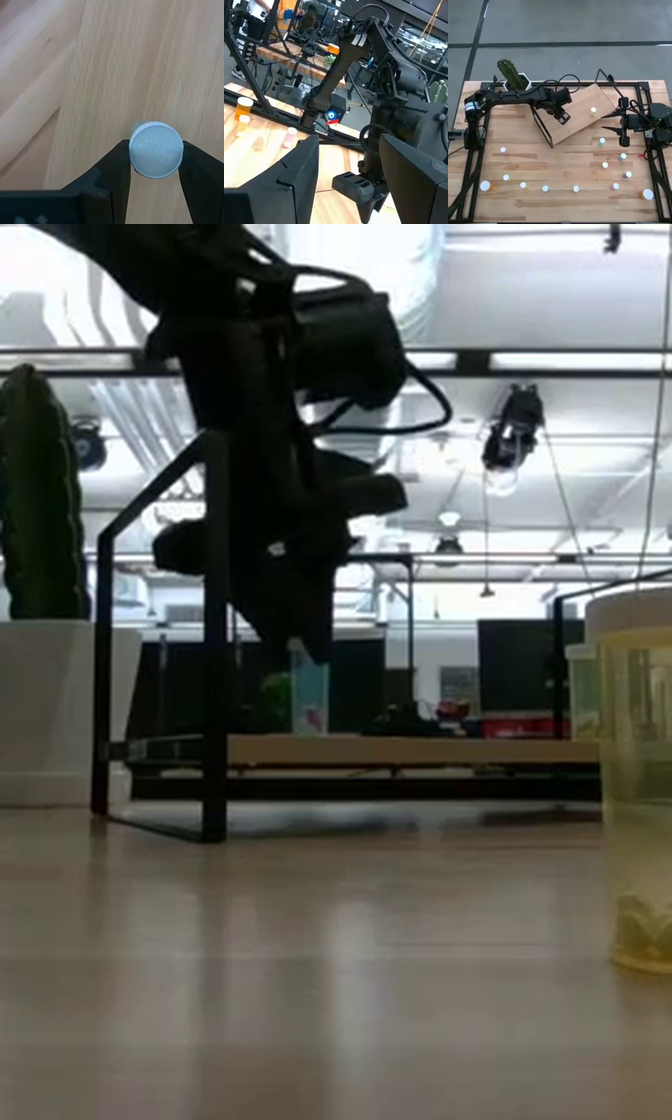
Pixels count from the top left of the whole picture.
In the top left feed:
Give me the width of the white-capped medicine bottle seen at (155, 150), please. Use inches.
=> 1.0 inches
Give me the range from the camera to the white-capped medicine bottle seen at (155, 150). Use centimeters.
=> 9.5 centimeters
